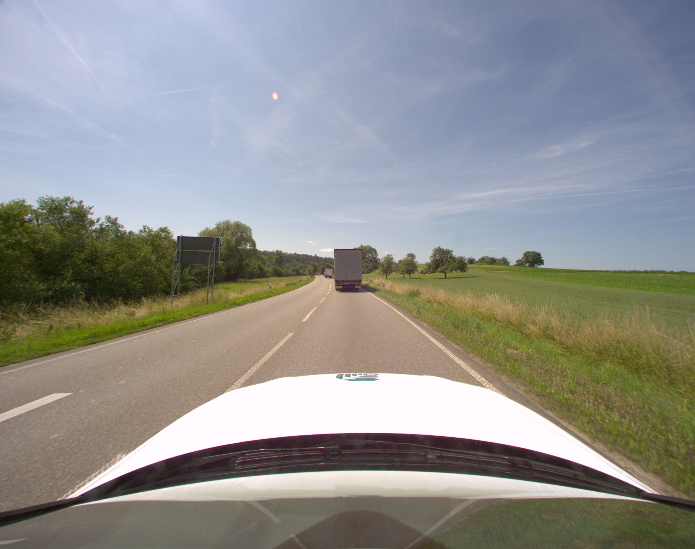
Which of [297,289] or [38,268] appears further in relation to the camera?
[297,289]

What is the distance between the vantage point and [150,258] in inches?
707

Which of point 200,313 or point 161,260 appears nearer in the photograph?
point 200,313

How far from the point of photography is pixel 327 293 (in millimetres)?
23379

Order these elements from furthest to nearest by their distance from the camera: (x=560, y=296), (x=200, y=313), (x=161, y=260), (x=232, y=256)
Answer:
1. (x=232, y=256)
2. (x=161, y=260)
3. (x=560, y=296)
4. (x=200, y=313)

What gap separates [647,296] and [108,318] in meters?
30.7

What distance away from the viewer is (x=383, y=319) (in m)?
8.98

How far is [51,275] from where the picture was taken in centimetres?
1476

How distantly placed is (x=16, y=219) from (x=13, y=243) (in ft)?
3.74

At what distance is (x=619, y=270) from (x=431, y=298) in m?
98.6

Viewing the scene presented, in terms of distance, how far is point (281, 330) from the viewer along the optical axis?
743 centimetres

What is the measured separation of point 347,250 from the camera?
2375 cm

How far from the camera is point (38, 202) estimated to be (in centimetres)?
1518

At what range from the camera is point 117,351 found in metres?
5.60

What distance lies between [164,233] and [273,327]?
19.3 m

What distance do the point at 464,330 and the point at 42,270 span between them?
2032 cm

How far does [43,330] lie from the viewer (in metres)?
7.23

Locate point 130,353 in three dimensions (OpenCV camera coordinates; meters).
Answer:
(-4.41, 1.60, 5.46)

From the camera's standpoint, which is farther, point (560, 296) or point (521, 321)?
point (560, 296)

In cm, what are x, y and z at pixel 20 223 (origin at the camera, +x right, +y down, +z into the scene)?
(-1387, -213, 1151)

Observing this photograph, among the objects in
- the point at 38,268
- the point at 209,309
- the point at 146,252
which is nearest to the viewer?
the point at 209,309

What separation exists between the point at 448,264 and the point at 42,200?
56.2 metres

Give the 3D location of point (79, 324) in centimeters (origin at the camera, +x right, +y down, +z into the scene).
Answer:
(-774, 143, 780)
